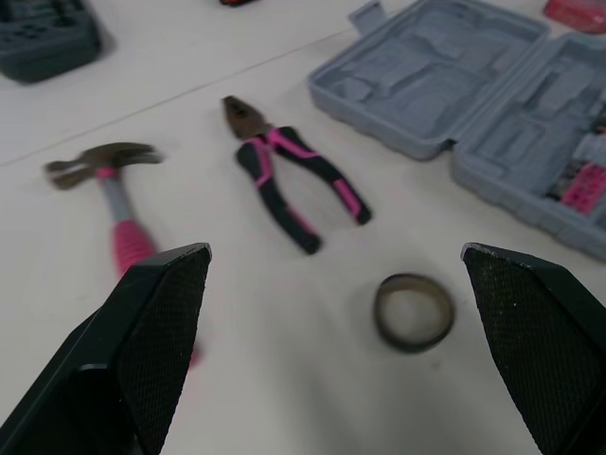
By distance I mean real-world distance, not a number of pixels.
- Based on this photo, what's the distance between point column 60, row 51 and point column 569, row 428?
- ~411 millimeters
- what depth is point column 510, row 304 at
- ~80 millimeters
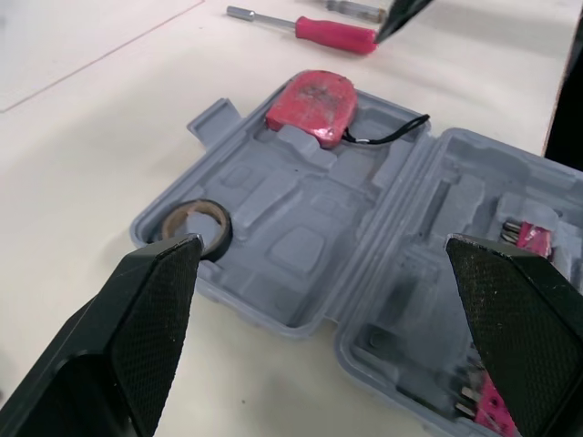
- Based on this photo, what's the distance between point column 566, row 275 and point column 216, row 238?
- ~196 millimeters
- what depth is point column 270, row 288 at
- ~193 millimeters
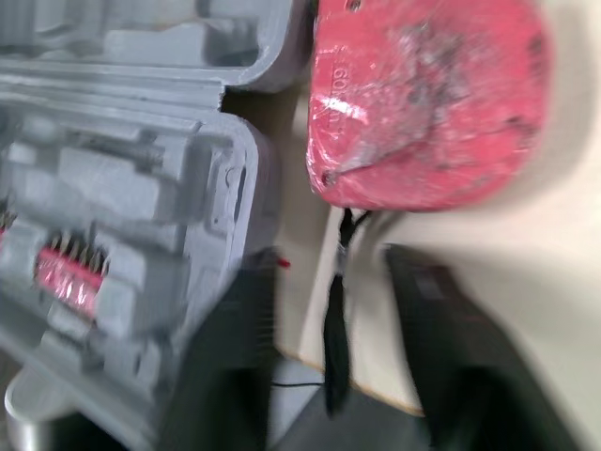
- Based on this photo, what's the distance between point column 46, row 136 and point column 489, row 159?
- ~192 millimeters
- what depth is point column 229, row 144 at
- ~117 millimeters
